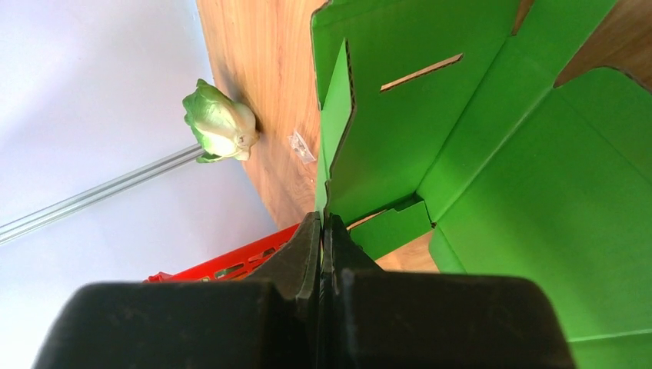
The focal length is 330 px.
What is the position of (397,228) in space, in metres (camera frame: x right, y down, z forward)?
(0.044, 0.027, 0.196)

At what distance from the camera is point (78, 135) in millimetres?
677

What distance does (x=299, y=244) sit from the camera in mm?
103

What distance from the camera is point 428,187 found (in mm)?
190

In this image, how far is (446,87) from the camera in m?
0.129

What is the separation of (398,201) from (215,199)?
0.831m

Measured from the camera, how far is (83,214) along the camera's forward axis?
0.871 metres

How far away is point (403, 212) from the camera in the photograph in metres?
0.195

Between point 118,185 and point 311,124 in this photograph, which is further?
point 118,185

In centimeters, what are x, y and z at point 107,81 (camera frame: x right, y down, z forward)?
(-39.3, -18.4, 59.6)

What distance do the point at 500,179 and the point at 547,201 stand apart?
0.022 m

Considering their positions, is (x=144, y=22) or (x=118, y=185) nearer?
(x=144, y=22)

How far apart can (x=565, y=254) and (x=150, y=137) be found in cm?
86.4

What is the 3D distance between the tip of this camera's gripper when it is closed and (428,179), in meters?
0.078

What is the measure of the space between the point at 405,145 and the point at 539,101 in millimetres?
53

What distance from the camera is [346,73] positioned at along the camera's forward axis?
9.0 centimetres

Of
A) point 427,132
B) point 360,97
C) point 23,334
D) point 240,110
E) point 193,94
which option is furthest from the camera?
point 23,334

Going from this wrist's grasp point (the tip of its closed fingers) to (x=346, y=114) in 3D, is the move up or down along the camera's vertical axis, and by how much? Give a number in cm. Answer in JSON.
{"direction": "up", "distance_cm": 3.6}

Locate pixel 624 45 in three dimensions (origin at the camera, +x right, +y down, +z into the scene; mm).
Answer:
(86, -39, 94)

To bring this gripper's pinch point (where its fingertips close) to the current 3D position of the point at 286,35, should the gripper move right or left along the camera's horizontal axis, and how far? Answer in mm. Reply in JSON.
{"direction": "left", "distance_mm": 25}

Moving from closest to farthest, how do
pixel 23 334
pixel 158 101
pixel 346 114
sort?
pixel 346 114, pixel 158 101, pixel 23 334

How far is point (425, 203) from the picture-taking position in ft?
0.651

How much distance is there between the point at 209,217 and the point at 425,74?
896 millimetres

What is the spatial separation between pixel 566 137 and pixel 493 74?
1.43 inches

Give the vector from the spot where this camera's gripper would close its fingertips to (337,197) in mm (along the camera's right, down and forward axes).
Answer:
(13, -11, 1)

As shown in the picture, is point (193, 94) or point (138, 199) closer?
point (193, 94)

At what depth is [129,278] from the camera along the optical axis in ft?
2.769
